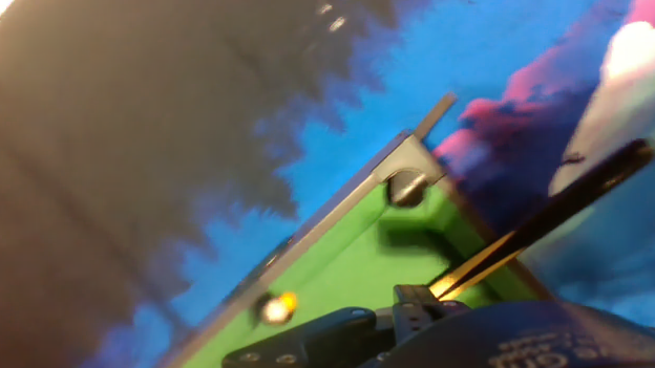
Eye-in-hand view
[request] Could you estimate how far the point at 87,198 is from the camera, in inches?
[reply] I'd estimate 17.7in.
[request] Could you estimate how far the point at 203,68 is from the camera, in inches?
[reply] I'd estimate 16.3in.
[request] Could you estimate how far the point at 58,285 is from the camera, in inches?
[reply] I'd estimate 18.5in.
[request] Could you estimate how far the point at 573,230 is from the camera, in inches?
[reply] I'd estimate 16.2in.
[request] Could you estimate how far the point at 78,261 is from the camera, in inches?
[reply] I'd estimate 18.2in.
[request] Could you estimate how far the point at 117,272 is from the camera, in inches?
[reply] I'd estimate 18.2in.
